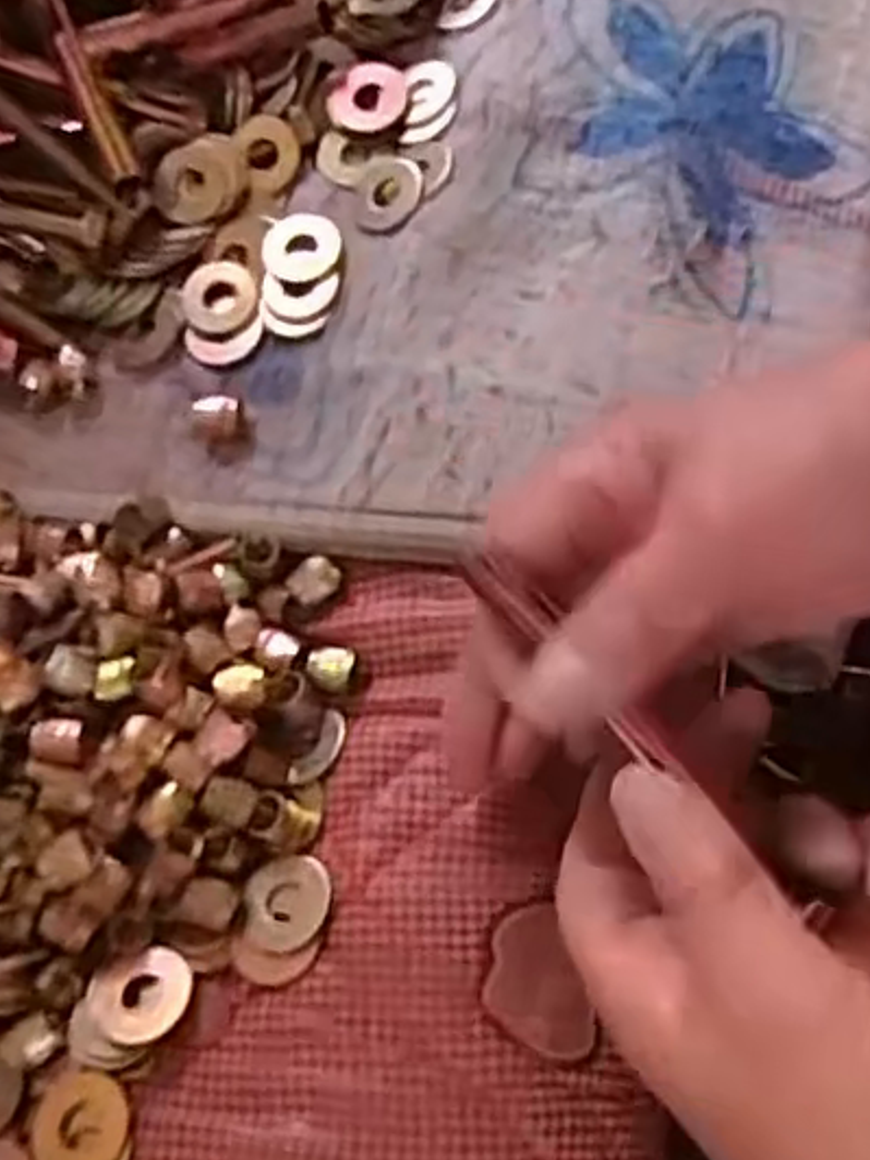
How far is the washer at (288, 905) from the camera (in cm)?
31.2
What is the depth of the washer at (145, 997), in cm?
30.6
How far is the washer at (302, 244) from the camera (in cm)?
38.6
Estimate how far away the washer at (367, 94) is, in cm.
40.4
